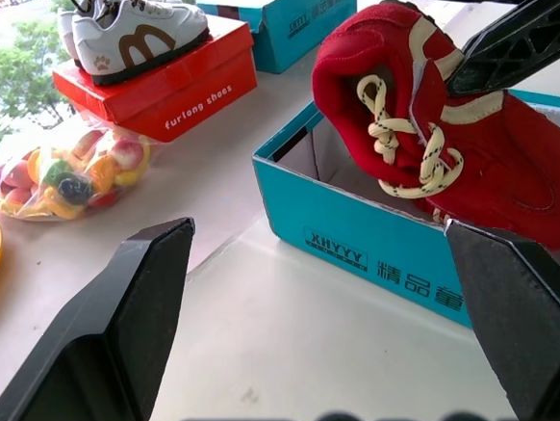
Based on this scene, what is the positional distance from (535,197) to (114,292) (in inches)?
7.84

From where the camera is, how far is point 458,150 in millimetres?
173

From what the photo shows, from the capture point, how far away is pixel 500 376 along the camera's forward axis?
0.077 meters

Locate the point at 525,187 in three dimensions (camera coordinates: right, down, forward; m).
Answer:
(0.123, -0.012, 0.185)

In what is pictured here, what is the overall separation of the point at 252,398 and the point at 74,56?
0.381 m

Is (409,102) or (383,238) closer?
(409,102)

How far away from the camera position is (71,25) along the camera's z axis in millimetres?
381

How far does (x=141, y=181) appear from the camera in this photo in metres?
0.393

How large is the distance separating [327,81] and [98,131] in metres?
0.269

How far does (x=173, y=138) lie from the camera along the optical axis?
0.432 metres

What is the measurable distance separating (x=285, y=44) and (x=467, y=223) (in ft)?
1.461

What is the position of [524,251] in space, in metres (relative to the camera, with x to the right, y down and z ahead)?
(0.048, 0.008, 0.073)

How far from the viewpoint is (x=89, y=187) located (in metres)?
0.341

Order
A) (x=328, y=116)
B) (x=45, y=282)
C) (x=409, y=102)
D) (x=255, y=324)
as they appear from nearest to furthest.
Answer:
1. (x=409, y=102)
2. (x=328, y=116)
3. (x=255, y=324)
4. (x=45, y=282)

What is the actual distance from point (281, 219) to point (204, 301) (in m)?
0.085

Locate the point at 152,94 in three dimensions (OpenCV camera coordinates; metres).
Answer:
(-0.129, -0.118, 0.388)

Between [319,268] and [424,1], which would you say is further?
[424,1]

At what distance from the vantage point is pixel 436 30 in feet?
0.529

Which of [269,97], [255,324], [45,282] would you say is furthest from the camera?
[269,97]

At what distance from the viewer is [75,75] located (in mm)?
407

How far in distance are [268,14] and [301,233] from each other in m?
0.301

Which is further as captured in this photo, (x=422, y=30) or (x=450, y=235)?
(x=422, y=30)

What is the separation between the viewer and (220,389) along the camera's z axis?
24.2cm
